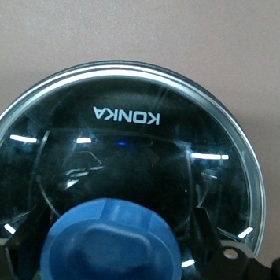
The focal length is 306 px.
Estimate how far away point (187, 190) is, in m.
0.17
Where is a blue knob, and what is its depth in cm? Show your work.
Position in the image: (114, 245)
Edge pixels: (44, 243), (177, 243)
Span in pixels = 177 - 44 = 133 px
Actual span ≈ 5.7 cm
Distance = focal length × actual span / span in pixels = 306 × 5.7 / 133 = 13.1 cm
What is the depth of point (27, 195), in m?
0.18
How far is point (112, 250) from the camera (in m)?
0.13
